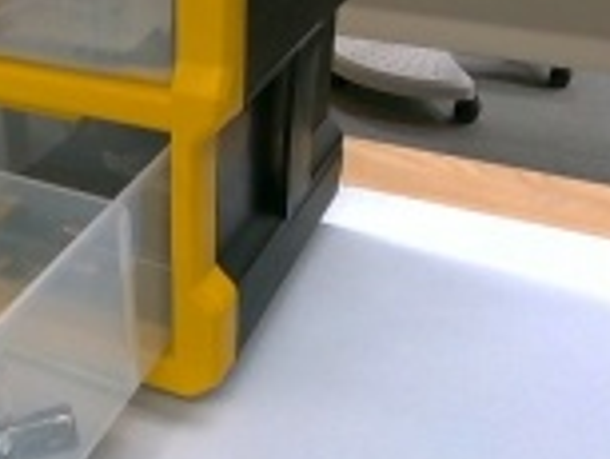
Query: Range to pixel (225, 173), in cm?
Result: 28.2 centimeters
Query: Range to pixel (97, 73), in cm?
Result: 26.7 centimeters
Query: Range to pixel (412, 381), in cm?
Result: 33.8 centimeters
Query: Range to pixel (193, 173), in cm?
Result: 26.3 centimeters
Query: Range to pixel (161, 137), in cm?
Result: 27.3 centimeters
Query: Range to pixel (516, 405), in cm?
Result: 33.2 centimeters
